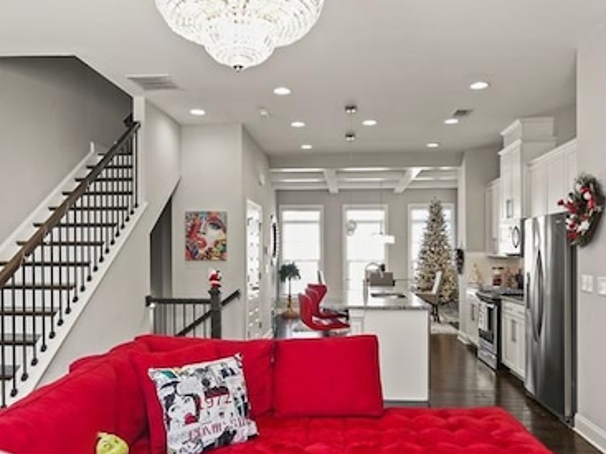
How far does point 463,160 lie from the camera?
856 cm

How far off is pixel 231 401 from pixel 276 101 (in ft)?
13.1

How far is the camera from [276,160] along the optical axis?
934 cm

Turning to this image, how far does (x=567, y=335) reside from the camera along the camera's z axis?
13.9 ft

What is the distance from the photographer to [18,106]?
5.22 metres

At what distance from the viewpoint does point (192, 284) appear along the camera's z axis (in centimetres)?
677

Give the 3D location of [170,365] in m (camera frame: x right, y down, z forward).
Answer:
(-0.65, 0.68, 2.57)

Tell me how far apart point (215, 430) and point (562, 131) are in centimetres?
562

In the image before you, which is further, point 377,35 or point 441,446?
point 377,35

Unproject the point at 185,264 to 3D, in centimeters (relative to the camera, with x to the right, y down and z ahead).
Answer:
(-150, 50, 680)

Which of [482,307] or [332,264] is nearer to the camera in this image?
[482,307]

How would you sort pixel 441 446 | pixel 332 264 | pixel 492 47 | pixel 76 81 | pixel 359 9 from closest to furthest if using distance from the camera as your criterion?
1. pixel 441 446
2. pixel 359 9
3. pixel 492 47
4. pixel 76 81
5. pixel 332 264

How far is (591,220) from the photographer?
149 inches

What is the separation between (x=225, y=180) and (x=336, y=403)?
441cm

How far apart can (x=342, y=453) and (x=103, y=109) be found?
5777 mm

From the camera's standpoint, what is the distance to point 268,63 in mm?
4686

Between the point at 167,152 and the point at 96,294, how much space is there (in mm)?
2412

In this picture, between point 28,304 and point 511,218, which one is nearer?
point 28,304

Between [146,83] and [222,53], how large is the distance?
11.3 ft

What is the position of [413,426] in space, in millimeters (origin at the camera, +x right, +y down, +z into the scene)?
(594, 1073, 2755)

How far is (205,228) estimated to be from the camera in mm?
6809

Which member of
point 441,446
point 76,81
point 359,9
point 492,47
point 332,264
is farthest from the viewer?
point 332,264

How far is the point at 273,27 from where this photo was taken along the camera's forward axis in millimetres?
2013
